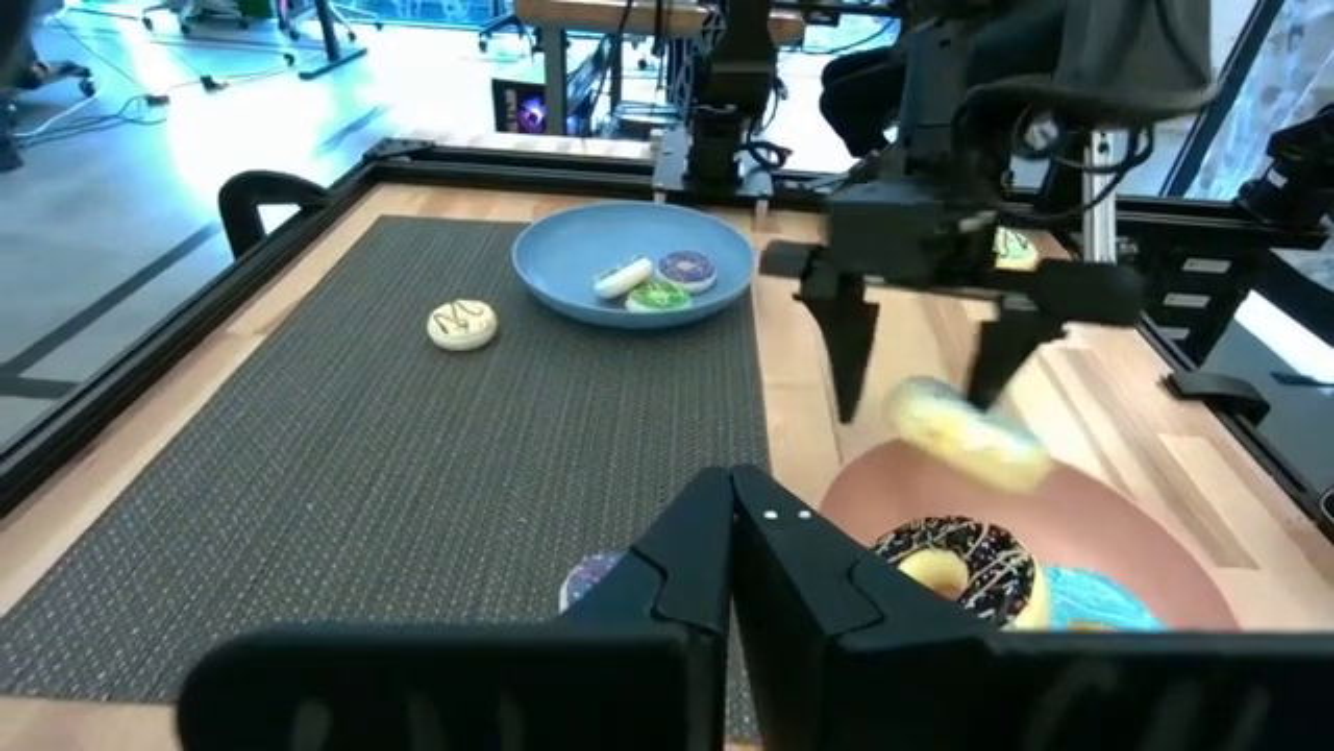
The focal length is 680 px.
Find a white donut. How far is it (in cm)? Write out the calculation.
Position in the image: (966, 430)
Edge pixels: (951, 465), (981, 410)
Span in pixels = √((981 − 951)² + (465 − 410)²) = 63 px
Actual span ≈ 3.1 cm
Distance from the camera = focal length × actual span / span in pixels = 680 × 3.1 / 63 = 33.5 cm
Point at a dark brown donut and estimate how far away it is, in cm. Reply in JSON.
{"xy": [957, 564], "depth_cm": 29.3}
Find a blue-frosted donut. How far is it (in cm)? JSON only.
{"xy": [1084, 601], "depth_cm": 29.8}
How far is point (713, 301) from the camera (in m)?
0.51
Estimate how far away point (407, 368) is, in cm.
47.0
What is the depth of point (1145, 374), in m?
0.52
